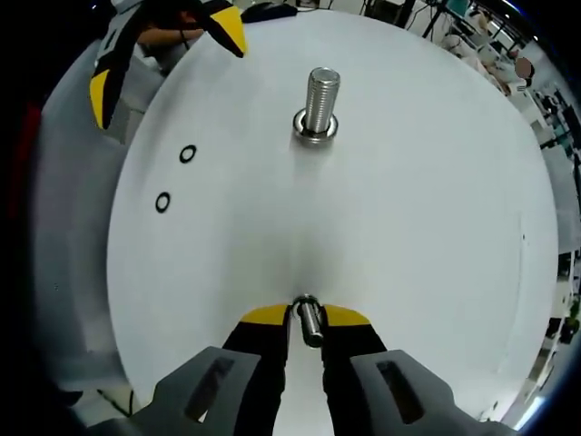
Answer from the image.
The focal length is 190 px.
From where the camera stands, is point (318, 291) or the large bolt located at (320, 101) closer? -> The large bolt located at (320, 101).
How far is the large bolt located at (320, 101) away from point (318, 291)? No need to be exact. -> 130 millimetres.
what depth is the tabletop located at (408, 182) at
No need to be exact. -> 149 millimetres.
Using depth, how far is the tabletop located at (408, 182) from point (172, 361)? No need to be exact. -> 278 millimetres.
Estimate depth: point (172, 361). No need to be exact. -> 120 millimetres.
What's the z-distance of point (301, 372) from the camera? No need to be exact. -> 123 millimetres.
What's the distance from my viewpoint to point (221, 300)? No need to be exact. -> 132 millimetres.
